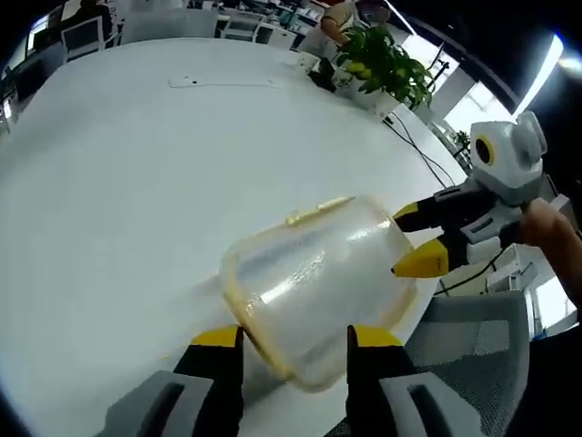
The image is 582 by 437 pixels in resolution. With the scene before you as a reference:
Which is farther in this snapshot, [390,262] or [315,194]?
[315,194]

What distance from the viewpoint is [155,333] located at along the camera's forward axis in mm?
125

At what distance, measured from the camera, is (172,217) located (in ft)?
0.612

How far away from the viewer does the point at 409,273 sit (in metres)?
0.148

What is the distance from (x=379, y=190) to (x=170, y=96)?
43.1cm

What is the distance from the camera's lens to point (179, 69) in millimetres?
363

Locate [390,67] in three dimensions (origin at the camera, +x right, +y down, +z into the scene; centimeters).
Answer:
(31.6, -49.7, 50.0)

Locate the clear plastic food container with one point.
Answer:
(316, 287)

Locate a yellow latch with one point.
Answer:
[318,212]

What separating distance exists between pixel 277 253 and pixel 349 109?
2.005 feet

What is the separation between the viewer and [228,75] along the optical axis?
415mm

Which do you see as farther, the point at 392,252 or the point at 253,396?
the point at 392,252

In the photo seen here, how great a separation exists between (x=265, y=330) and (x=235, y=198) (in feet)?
0.510

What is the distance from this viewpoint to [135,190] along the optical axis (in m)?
0.182

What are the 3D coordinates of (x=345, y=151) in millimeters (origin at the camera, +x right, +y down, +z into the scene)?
(109, -135, 400)

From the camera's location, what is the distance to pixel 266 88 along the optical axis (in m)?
0.436

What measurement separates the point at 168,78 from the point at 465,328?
70.7 cm

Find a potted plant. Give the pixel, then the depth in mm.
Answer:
[385, 67], 509 mm

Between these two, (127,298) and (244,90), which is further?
(244,90)

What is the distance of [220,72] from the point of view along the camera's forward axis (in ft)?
1.355
